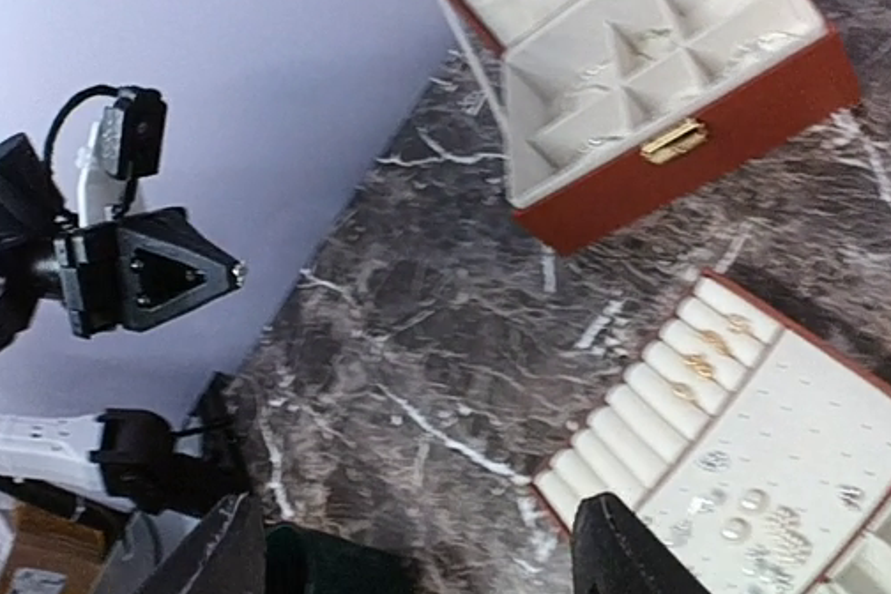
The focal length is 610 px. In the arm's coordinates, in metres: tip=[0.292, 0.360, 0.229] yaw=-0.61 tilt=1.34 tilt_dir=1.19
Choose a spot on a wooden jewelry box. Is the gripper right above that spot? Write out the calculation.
Wooden jewelry box: pixel (831, 513)
Where the gripper would land: (751, 589)
Gap right in the image ≈ 0.041 m
Gap up in the image ≈ 0.019 m
Image right, in the arm's axes = (cos(yaw), sin(yaw)) = (cos(-0.61), sin(-0.61)) = (0.820, -0.573)
Image up, in the arm's axes = (-sin(yaw), cos(yaw)) = (0.573, 0.820)
Move = gap right × image right + gap up × image up = 0.041 × (0.820, -0.573) + 0.019 × (0.573, 0.820) = (0.045, -0.008) m
Target = tip + move = (0.292, 0.360) + (0.045, -0.008) = (0.337, 0.352) m
Distance to move = √(0.045² + (-0.008)²) = 0.046 m
Lined up (within 0.02 m)? 0.046 ≥ 0.02, so no
